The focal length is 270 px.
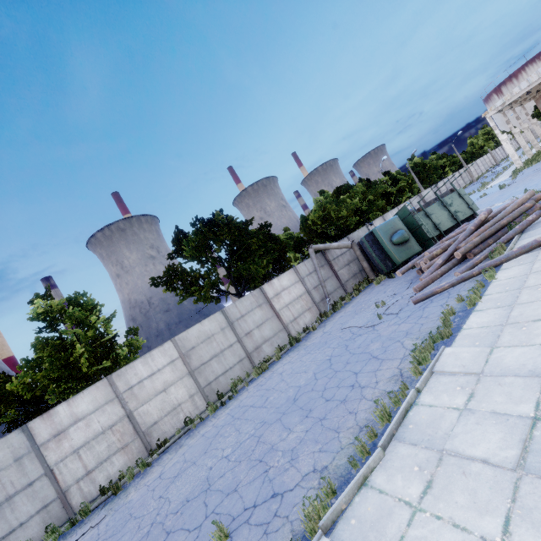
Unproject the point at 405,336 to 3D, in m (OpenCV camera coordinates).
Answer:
(4.41, 2.14, 8.85)

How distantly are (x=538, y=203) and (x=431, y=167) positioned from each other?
42.7 m

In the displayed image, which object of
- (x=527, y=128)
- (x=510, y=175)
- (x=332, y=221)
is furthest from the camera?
(x=527, y=128)

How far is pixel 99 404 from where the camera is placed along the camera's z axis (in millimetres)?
11016

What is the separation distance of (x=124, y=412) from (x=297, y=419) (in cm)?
796

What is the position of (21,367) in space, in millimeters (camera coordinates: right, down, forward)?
(-12791, 4973, 13898)

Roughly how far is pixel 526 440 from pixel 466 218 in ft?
64.7

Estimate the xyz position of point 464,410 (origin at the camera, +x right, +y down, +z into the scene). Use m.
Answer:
(3.47, 2.50, 4.84)

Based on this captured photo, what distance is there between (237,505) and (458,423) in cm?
473

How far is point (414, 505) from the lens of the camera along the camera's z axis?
3.85m

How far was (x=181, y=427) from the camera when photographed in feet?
39.8

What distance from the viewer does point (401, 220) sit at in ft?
60.2

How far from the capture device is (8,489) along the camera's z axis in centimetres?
920

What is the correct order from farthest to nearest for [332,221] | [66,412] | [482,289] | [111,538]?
[332,221]
[66,412]
[482,289]
[111,538]

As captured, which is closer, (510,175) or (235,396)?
(235,396)

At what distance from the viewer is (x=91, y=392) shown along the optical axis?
11.0 m

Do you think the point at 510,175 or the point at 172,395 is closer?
the point at 172,395

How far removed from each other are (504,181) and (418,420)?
38145 millimetres

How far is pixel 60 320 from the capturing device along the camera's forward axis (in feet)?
42.5

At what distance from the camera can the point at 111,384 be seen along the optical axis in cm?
1136

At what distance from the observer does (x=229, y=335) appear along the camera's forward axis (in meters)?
14.4

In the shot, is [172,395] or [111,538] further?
[172,395]

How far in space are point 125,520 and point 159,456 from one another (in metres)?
3.08
